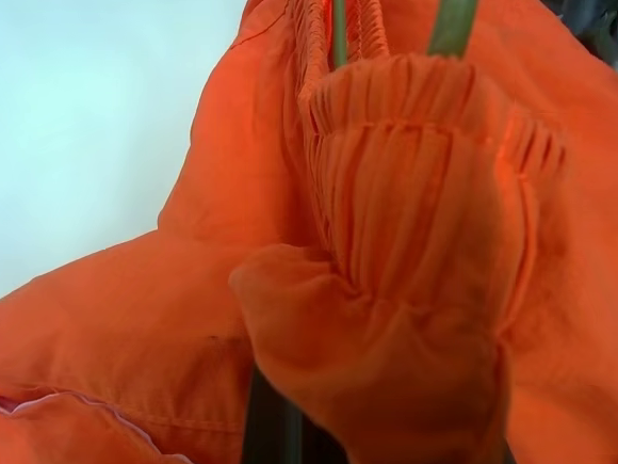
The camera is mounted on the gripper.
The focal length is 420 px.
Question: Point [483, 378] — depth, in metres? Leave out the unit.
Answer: 0.067

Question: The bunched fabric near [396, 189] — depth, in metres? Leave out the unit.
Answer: 0.071

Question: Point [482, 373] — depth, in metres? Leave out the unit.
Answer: 0.067

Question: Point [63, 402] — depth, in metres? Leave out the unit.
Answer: 0.106

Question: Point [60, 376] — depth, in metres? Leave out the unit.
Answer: 0.108

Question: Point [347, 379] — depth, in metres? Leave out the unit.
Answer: 0.066

